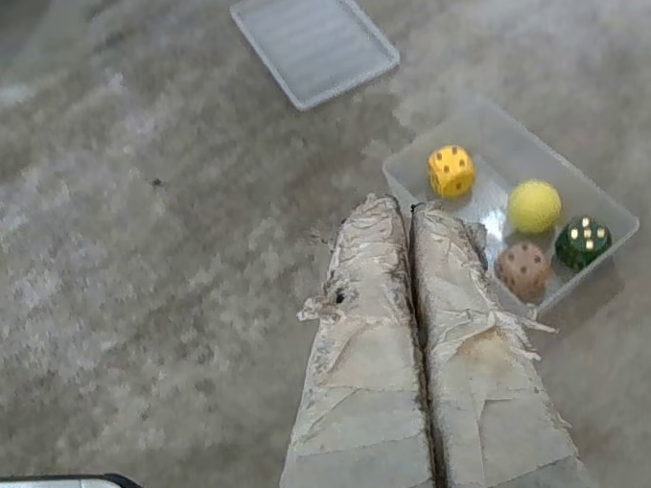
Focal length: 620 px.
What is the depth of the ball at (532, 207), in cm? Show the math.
Actual size: about 6.4 cm
Opposite edges: (507, 207), (561, 207)
Size in the image = 561 - 507 = 54 px
Depth = focal length * actual size / size in the image = 620 * 6.4 / 54 = 73.5 cm
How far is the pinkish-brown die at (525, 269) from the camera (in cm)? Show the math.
Actual size: about 6.1 cm
Opposite edges: (506, 250), (543, 287)
Size in the image = sqrt((543 - 506)^2 + (287 - 250)^2) = 52 px
Depth = focal length * actual size / size in the image = 620 * 6.1 / 52 = 72.7 cm
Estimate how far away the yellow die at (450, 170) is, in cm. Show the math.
Actual size: about 6.8 cm
Opposite edges: (448, 145), (454, 197)
Size in the image = sqrt((454 - 448)^2 + (197 - 145)^2) = 52 px
Depth = focal length * actual size / size in the image = 620 * 6.8 / 52 = 81.1 cm
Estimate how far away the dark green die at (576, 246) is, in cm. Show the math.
Actual size: about 6.4 cm
Opposite edges: (561, 262), (600, 224)
Size in the image = sqrt((600 - 561)^2 + (262 - 224)^2) = 54 px
Depth = focal length * actual size / size in the image = 620 * 6.4 / 54 = 73.5 cm
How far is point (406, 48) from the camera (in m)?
0.98
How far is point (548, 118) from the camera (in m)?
0.89
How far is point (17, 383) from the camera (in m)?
0.78
